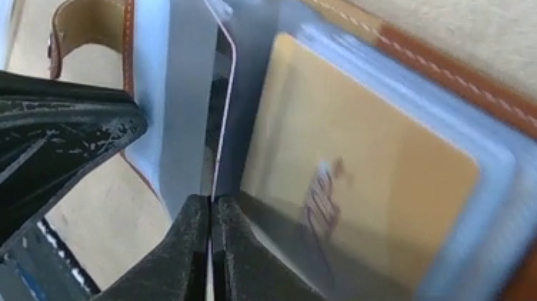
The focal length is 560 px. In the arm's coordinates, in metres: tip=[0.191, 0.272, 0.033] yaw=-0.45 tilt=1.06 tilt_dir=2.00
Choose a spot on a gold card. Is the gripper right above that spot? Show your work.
Gold card: pixel (356, 174)
Spot straight below the gripper: (247, 194)
Offset right in the image ≈ 0.038 m
Offset up in the image ≈ 0.017 m
Image right, in the arm's axes = (cos(yaw), sin(yaw)) = (cos(-0.45), sin(-0.45)) = (0.900, -0.435)
Image up, in the arm's axes = (-sin(yaw), cos(yaw)) = (0.435, 0.900)
Move = offset right × image right + offset up × image up = 0.038 × (0.900, -0.435) + 0.017 × (0.435, 0.900) = (0.042, -0.001) m
Goal = tip + move = (0.191, 0.272) + (0.042, -0.001) = (0.233, 0.271) m
Distance to move = √(0.042² + (-0.001)²) = 0.042 m
Lined up (within 0.02 m)? 0.042 ≥ 0.02, so no
